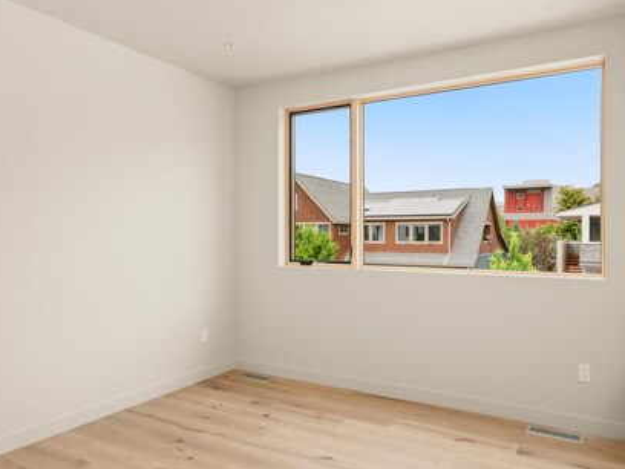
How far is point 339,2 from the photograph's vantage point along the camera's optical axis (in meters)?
2.96

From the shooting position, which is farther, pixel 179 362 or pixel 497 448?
pixel 179 362

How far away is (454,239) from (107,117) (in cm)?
266

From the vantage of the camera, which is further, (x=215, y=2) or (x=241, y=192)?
(x=241, y=192)

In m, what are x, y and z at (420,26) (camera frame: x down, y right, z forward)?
(-1.34, 0.70, 3.29)

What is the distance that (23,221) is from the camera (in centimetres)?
304

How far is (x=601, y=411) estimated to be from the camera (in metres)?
3.15

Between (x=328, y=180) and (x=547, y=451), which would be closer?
(x=547, y=451)

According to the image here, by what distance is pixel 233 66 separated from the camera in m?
4.09

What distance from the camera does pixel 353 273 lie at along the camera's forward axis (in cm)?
413

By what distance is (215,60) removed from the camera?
394 centimetres

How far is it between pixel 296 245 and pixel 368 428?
181cm

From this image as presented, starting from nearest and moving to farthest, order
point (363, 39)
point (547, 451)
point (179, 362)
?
point (547, 451) → point (363, 39) → point (179, 362)

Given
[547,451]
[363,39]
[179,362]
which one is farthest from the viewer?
[179,362]

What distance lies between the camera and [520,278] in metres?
3.44

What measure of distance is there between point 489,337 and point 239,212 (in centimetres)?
243

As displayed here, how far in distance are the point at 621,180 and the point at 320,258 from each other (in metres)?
2.31

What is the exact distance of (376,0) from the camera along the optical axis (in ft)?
9.62

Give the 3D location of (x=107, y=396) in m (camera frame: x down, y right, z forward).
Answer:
(1.14, -1.44, 3.56)

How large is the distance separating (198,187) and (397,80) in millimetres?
1860

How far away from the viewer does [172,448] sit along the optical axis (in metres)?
2.99

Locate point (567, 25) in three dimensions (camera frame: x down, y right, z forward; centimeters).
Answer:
(-133, 163, 326)

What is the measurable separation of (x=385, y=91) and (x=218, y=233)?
1895 mm
